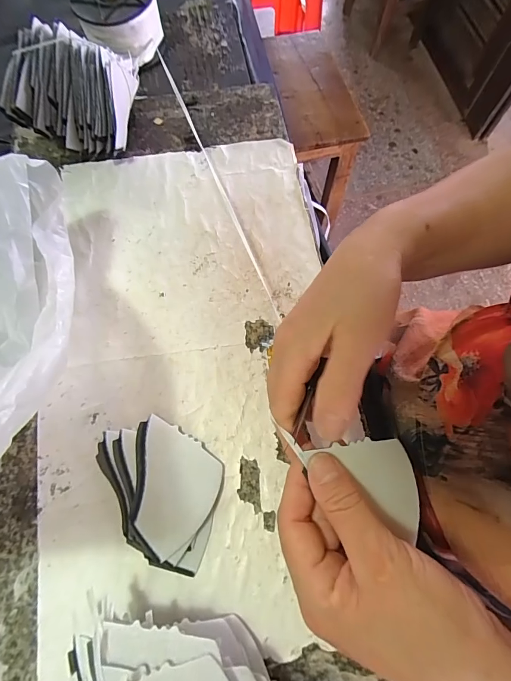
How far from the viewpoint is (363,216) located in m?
1.29

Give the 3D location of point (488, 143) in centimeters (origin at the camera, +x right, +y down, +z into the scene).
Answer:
(87.1, -73.7, 141.6)

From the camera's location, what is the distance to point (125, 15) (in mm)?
398

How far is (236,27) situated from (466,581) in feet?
2.21

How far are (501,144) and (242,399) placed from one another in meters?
1.69

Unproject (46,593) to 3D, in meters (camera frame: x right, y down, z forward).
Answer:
(-0.141, 0.171, 0.246)

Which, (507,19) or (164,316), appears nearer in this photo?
(164,316)

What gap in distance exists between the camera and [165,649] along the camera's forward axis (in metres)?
0.20

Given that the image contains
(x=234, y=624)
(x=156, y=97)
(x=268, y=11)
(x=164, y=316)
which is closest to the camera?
(x=234, y=624)

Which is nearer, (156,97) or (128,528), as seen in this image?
(128,528)

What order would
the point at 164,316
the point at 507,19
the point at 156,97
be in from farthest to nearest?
the point at 507,19, the point at 156,97, the point at 164,316

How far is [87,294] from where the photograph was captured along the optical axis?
1.082 feet

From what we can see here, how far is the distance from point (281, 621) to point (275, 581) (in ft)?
0.07

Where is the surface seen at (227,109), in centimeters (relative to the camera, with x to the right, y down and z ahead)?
(-3.2, -26.0, 41.8)

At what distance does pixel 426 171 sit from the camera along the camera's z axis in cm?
135.3

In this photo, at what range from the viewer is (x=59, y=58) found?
1.108ft

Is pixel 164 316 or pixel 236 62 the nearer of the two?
pixel 164 316

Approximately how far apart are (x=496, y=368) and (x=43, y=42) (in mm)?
497

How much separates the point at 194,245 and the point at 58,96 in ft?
0.62

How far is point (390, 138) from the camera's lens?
1.44m

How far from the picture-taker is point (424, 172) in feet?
4.43

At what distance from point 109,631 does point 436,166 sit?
1.58m

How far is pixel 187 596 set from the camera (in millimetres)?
249
